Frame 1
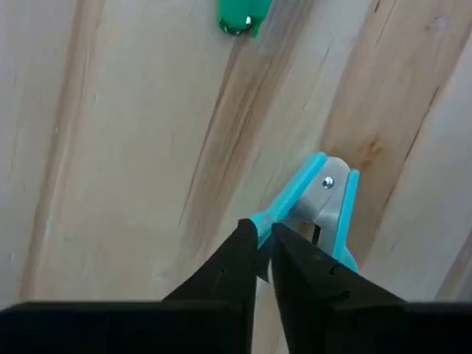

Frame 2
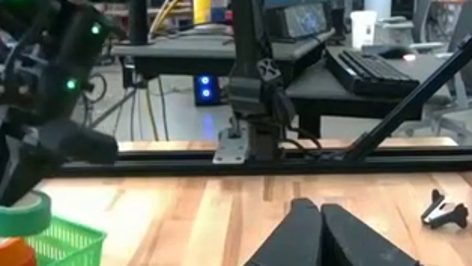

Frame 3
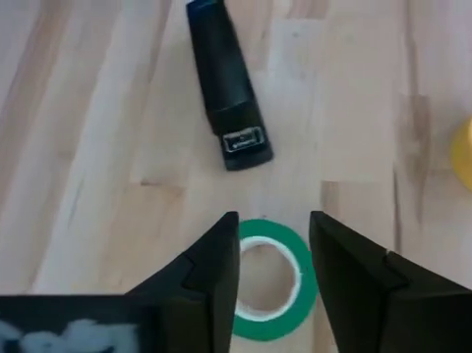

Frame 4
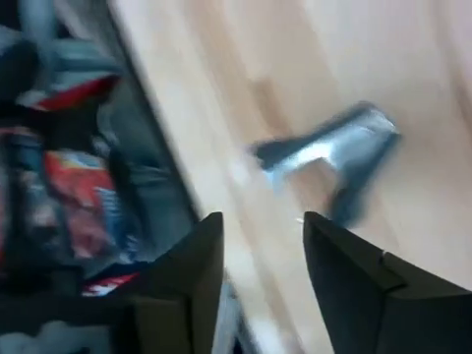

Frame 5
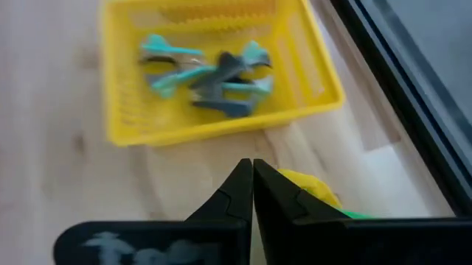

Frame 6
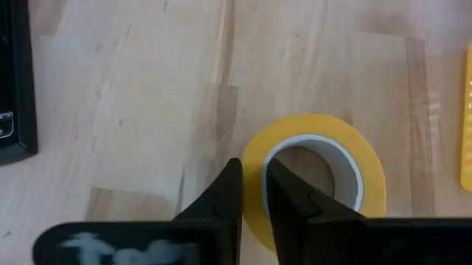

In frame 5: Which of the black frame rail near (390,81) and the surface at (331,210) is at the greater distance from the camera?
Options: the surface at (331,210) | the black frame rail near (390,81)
the black frame rail near (390,81)
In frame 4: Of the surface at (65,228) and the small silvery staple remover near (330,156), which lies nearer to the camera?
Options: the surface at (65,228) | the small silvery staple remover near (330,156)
the small silvery staple remover near (330,156)
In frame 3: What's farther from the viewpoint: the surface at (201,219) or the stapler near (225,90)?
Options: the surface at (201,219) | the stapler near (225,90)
the surface at (201,219)
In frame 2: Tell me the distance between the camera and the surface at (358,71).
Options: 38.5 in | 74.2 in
38.5 in
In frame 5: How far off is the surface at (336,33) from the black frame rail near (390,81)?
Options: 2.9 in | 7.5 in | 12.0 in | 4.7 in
2.9 in
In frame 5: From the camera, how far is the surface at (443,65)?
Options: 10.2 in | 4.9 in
10.2 in
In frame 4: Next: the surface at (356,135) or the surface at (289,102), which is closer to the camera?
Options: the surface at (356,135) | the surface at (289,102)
the surface at (356,135)
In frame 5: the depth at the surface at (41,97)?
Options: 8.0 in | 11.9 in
8.0 in
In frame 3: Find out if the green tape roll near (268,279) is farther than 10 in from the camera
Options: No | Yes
No
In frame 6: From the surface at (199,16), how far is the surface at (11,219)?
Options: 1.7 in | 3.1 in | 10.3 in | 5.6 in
5.6 in
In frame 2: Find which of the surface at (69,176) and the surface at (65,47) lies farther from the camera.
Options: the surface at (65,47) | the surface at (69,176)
the surface at (69,176)
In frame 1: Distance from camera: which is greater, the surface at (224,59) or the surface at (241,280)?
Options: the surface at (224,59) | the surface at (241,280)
the surface at (224,59)
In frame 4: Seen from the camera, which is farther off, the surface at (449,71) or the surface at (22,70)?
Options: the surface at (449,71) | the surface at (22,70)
the surface at (22,70)
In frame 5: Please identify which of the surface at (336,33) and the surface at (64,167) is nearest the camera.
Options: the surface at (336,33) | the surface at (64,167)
the surface at (64,167)
